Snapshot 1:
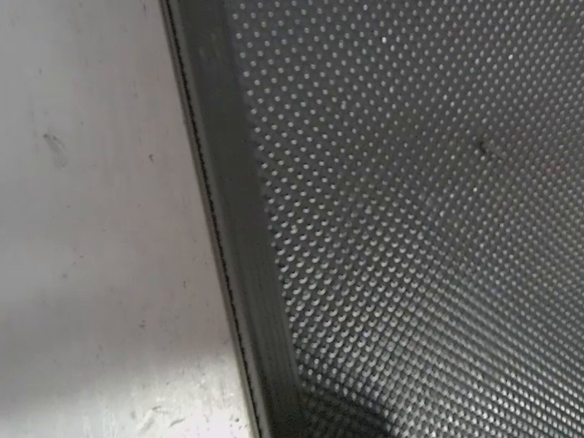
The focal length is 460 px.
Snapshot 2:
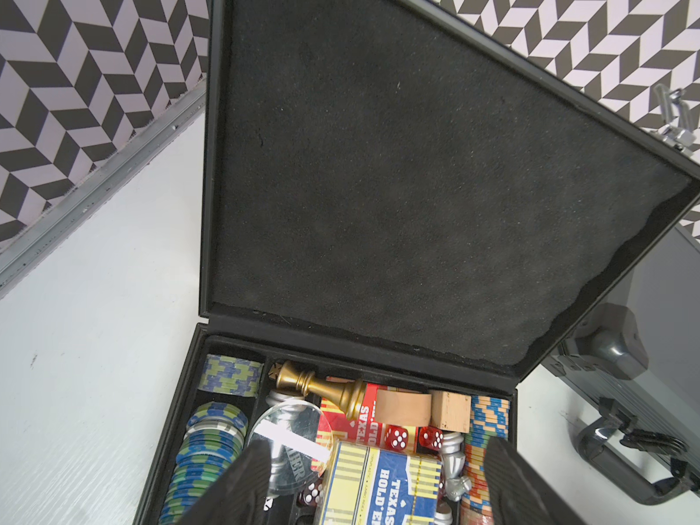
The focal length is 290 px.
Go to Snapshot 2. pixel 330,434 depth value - 24 cm.
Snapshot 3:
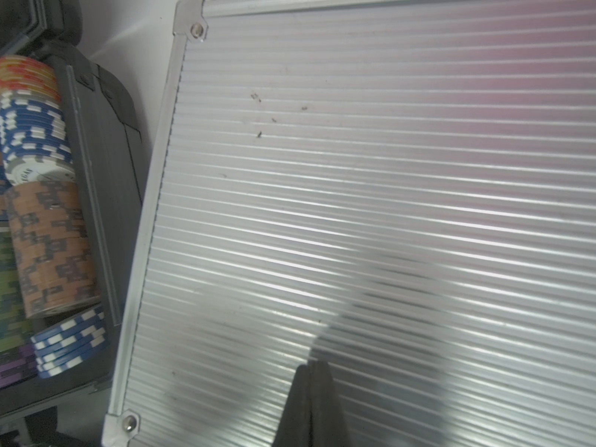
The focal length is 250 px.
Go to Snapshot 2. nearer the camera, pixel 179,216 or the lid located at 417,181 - The lid located at 417,181.
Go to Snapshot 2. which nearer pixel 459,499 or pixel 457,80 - Pixel 457,80.
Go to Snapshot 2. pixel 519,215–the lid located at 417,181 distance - 8 cm.
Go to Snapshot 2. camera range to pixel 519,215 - 20 cm.
